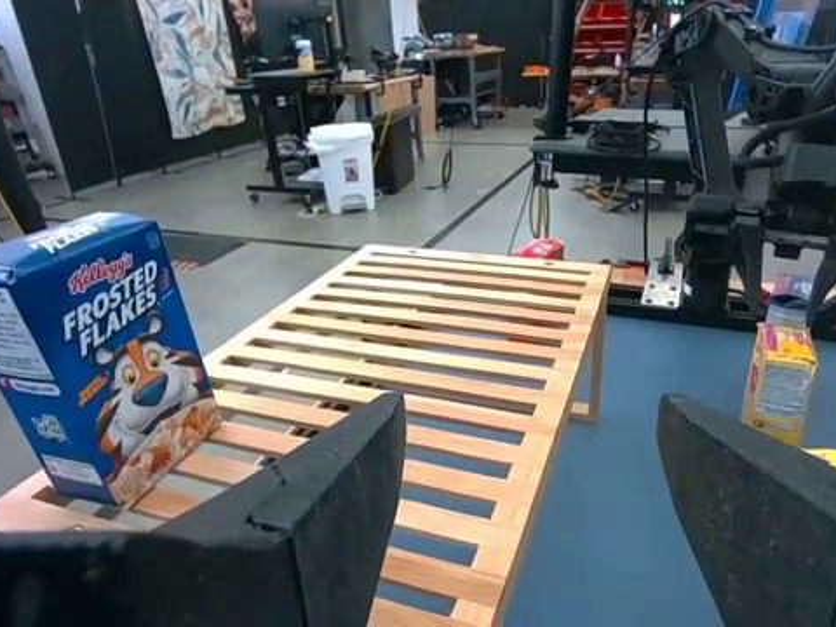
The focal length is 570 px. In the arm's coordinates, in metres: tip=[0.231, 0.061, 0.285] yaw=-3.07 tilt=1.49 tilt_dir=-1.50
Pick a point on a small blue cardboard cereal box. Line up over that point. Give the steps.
Small blue cardboard cereal box: at (65, 295)
Going straight down, the gripper lands: below the image
Gap right in the image ≈ -0.183 m
Gap up in the image ≈ 0.120 m
Image right, in the arm's axes = (cos(yaw), sin(yaw)) = (cos(-3.07), sin(-3.07)) = (-0.997, -0.072)
Image up, in the arm's axes = (-sin(yaw), cos(yaw)) = (0.072, -0.997)
Move = gap right · image right + gap up · image up = -0.183 · (-0.997, -0.072) + 0.120 · (0.072, -0.997) = (0.191, -0.106) m
New position = tip + move = (0.231, 0.061) + (0.191, -0.106) = (0.422, -0.045) m
Distance to move = √(0.191² + (-0.106)²) = 0.218 m
Lined up already (within 0.02 m)? 0.218 ≥ 0.02, so no
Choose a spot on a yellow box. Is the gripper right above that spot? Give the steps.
Yellow box: at (784, 357)
Going straight down, the gripper lands: below the image
Gap right in the image ≈ 0.230 m
Gap up in the image ≈ 0.311 m
Image right, in the arm's axes = (cos(yaw), sin(yaw)) = (cos(-3.07), sin(-3.07)) = (-0.997, -0.072)
Image up, in the arm's axes = (-sin(yaw), cos(yaw)) = (0.072, -0.997)
Move = gap right · image right + gap up · image up = 0.230 · (-0.997, -0.072) + 0.311 · (0.072, -0.997) = (-0.207, -0.327) m
New position = tip + move = (0.231, 0.061) + (-0.207, -0.327) = (0.024, -0.266) m
Distance to move = √((-0.207)² + (-0.327)²) = 0.387 m
Lined up (within 0.02 m)? 0.387 ≥ 0.02, so no
